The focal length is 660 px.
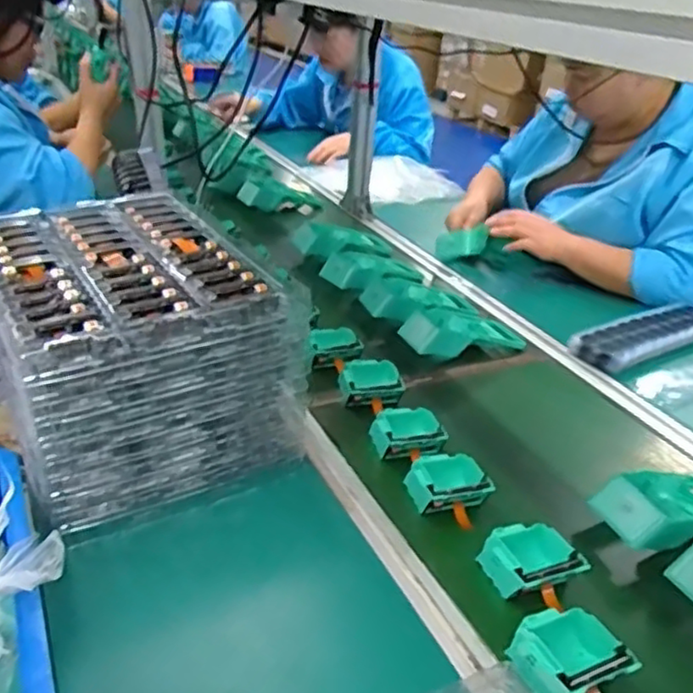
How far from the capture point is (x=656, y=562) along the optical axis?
25.85 inches

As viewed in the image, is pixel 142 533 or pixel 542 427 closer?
pixel 142 533

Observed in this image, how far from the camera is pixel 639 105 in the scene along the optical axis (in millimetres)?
1278

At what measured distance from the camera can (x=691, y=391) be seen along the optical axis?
982mm

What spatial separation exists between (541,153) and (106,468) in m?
1.187

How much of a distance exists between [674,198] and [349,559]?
962 mm

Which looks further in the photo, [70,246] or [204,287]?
[70,246]

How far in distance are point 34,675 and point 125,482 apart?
216 mm

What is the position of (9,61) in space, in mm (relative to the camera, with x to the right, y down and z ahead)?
(-705, -579, 1472)

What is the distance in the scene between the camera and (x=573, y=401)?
0.928 m

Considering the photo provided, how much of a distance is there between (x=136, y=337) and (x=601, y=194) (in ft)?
3.331

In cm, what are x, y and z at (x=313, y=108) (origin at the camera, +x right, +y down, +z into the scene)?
(-11.9, -81.0, 247.8)

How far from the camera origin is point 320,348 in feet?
3.084

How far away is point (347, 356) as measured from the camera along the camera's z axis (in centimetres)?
95.0

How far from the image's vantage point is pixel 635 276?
48.75 inches

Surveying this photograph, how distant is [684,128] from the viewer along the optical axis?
1254 millimetres

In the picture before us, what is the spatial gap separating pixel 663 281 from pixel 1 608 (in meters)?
1.166

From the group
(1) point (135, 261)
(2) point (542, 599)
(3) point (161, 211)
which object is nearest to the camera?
(2) point (542, 599)

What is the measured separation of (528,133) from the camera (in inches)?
60.83

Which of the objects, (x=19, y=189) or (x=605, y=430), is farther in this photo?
(x=19, y=189)

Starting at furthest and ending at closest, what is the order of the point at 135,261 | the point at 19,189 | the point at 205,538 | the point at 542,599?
the point at 19,189
the point at 135,261
the point at 205,538
the point at 542,599

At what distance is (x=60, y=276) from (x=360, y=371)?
38.2 centimetres

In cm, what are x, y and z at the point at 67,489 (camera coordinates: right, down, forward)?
(-26.4, 13.7, 60.1)
